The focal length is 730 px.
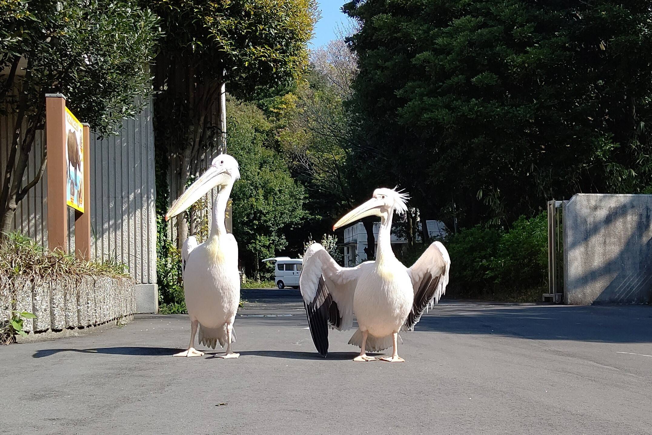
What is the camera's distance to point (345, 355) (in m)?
7.85

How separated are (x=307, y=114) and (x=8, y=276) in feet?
96.6

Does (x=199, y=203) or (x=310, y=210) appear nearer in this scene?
(x=199, y=203)

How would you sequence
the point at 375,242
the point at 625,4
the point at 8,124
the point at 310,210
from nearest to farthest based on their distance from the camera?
1. the point at 8,124
2. the point at 625,4
3. the point at 375,242
4. the point at 310,210

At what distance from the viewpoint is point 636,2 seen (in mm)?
19438

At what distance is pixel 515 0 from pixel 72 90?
14.3 metres

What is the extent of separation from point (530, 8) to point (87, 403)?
2037 cm

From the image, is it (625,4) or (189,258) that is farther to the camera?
(625,4)

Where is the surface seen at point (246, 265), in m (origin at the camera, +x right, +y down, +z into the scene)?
(-6.27, 3.79, 57.28)

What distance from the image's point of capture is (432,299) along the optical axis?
7.84 metres

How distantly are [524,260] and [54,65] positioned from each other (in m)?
13.6

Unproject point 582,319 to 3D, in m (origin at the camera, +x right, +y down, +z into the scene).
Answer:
(4.55, 1.81, 12.88)

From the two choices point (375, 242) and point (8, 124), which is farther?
point (375, 242)

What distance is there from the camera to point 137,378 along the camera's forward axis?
5.84 metres

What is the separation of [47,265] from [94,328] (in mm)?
1562

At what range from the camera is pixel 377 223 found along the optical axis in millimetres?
44281

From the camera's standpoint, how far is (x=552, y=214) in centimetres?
1817

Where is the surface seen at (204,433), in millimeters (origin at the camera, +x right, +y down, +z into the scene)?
(-677, 1204, 4066)

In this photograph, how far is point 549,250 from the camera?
18.3 meters

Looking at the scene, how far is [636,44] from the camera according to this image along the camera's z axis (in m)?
18.7

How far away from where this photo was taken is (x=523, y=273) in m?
20.4

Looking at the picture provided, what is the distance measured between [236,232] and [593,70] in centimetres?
3536

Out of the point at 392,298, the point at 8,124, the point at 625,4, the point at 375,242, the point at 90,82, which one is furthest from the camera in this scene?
the point at 375,242
